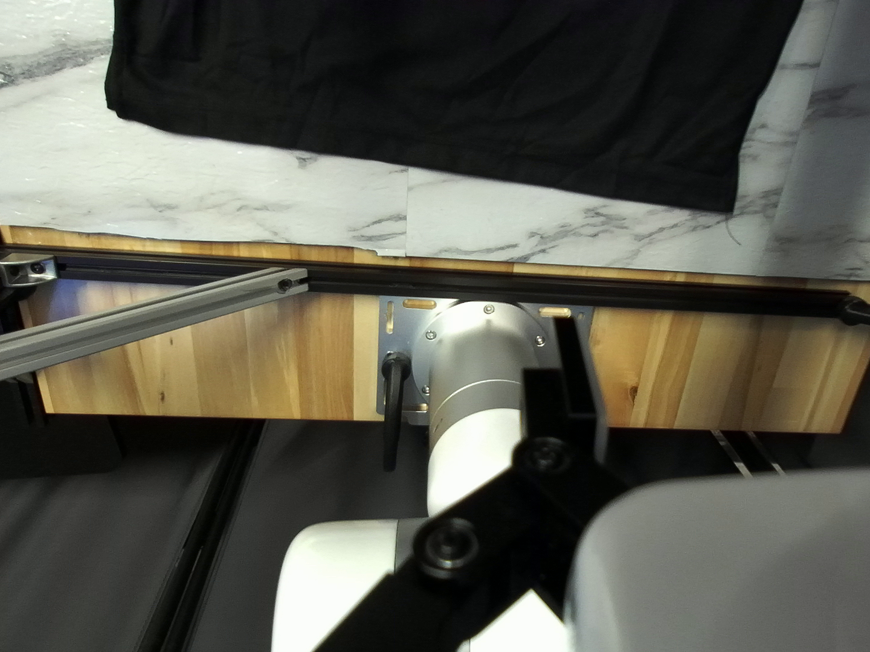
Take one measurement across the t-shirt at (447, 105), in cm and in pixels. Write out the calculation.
Actual size ~ 47.1 cm
Edges: (109, 105), (754, 105)
Apparent size = 754 - 109 = 645 px
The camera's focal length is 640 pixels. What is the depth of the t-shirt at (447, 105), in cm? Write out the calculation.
Depth = focal length * actual size / apparent size = 640 * 47.1 / 645 = 46.7 cm
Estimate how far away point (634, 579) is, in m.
0.069
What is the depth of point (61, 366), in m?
0.548
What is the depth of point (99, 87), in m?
0.447
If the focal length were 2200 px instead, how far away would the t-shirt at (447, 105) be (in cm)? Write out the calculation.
Depth = focal length * actual size / apparent size = 2200 * 47.1 / 645 = 160.7 cm
